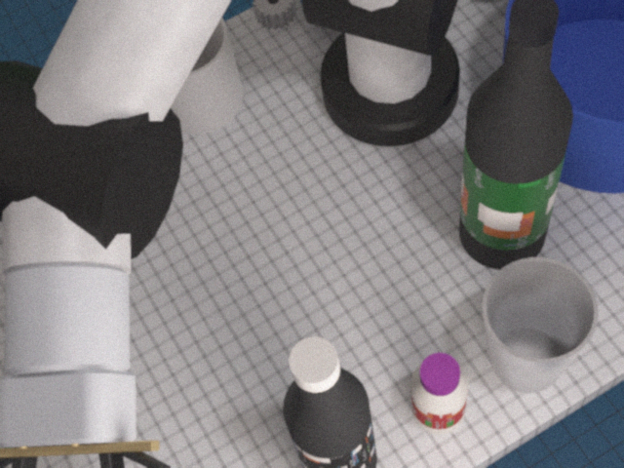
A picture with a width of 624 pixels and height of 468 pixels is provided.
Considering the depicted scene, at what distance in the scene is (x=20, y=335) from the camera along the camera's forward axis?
1.940 feet

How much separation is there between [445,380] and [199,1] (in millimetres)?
346

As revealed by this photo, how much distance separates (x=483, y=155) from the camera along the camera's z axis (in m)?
0.757

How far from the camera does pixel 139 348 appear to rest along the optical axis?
90.2cm

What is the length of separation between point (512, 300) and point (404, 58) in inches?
9.00

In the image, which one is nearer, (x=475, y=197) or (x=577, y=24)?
(x=475, y=197)

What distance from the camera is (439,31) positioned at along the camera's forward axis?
85.9 centimetres

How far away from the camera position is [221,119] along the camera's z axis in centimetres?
98.8

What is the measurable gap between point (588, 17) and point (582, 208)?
0.206 metres

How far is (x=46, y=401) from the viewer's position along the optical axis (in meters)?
0.589

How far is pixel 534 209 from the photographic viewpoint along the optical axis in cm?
81.1

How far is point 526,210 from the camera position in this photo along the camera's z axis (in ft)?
2.651

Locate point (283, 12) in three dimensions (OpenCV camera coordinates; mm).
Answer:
(-28, -219, 1029)

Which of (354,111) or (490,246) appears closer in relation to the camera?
(490,246)

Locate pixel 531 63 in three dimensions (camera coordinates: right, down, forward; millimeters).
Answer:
(143, -110, 678)

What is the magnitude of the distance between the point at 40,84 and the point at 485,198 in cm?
35.8

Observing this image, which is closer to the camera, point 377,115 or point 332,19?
point 332,19
